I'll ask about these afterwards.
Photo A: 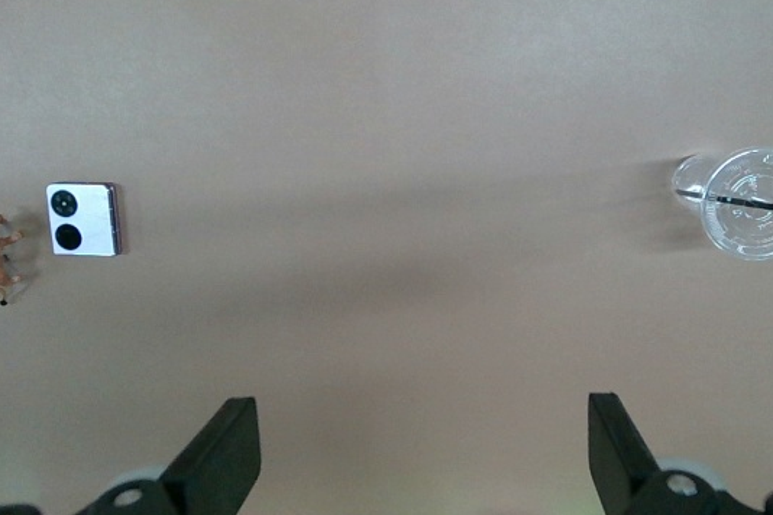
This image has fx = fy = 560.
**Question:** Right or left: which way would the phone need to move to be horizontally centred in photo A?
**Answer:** right

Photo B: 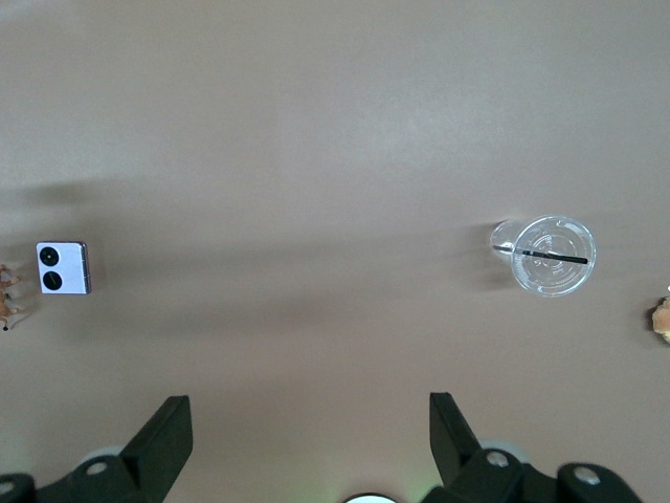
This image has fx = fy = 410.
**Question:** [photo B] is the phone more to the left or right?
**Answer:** left

